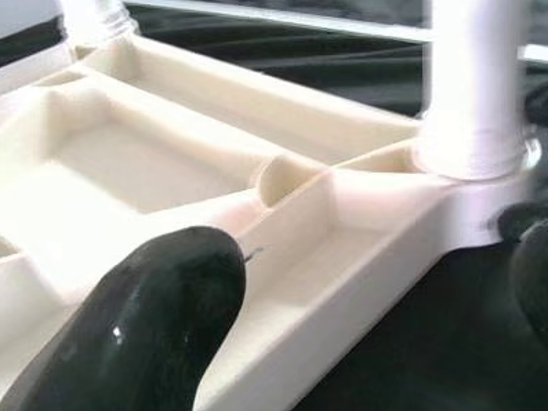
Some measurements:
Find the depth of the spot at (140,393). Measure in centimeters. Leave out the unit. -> 6
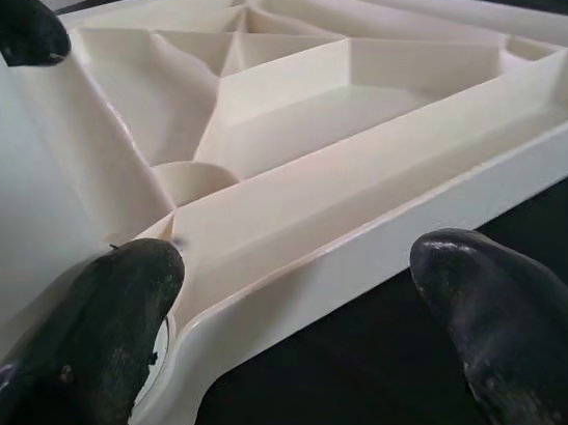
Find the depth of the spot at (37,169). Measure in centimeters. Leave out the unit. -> 7
